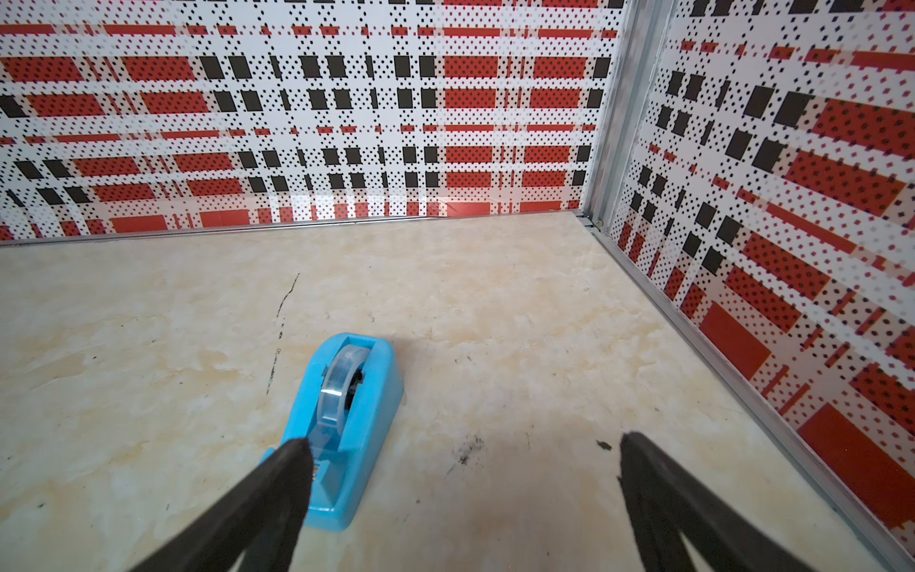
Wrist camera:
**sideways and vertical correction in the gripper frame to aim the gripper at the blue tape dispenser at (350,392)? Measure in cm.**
Aligning the claw with the blue tape dispenser at (350,392) in the gripper frame takes 7 cm to the left and 6 cm down.

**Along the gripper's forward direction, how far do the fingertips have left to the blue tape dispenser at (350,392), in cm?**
The blue tape dispenser at (350,392) is 9 cm ahead.

